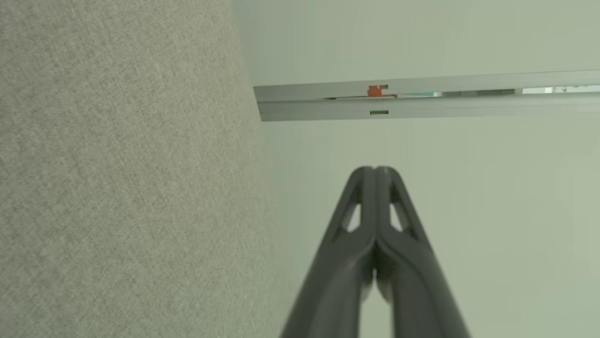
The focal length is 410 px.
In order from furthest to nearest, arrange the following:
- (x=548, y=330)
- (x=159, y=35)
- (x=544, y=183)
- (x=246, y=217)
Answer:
(x=548, y=330)
(x=544, y=183)
(x=246, y=217)
(x=159, y=35)

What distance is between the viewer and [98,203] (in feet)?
0.69

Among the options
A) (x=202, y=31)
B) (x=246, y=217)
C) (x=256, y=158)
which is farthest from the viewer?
(x=256, y=158)

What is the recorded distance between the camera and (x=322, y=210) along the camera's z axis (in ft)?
2.92

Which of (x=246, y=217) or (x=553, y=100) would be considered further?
(x=553, y=100)

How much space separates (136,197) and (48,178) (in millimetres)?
56

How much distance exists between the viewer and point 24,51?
0.17 m

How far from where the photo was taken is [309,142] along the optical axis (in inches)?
31.92

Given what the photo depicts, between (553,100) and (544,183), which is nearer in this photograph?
(553,100)

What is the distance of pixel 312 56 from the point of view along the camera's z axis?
0.71m

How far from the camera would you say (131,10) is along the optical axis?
0.24 meters

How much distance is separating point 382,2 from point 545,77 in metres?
0.32

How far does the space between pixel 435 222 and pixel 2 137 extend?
31.96 inches

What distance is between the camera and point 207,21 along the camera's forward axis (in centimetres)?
32.6

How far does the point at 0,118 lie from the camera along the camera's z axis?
0.17 meters

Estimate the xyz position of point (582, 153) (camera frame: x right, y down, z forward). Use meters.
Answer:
(0.547, -0.030, 0.712)

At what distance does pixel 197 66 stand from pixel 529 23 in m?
0.57

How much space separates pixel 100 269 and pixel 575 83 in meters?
0.76

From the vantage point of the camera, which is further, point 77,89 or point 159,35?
point 159,35

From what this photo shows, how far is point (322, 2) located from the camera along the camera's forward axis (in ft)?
2.17

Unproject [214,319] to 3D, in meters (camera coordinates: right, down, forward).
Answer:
(-0.063, 0.113, 0.321)

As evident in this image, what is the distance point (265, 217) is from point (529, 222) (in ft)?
2.12

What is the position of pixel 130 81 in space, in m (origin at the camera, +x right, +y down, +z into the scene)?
(-0.091, -0.048, 0.234)
